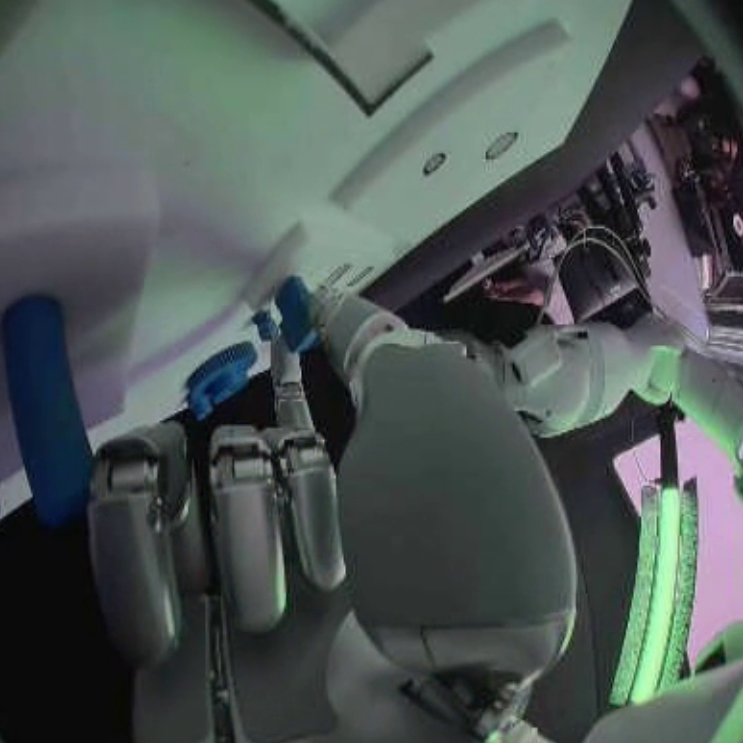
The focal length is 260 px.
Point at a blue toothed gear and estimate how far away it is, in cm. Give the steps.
Position in the image: (223, 373)
Edges: (189, 403), (254, 349)
Size in pixels = sqrt((254 - 189)^2 + (403 - 349)^2) = 85 px
Actual size: about 6.4 cm
Distance = focal length * actual size / size in pixels = 260 * 6.4 / 85 = 19.6 cm
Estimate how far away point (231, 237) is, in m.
0.086
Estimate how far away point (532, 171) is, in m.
0.188
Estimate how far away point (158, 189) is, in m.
0.049
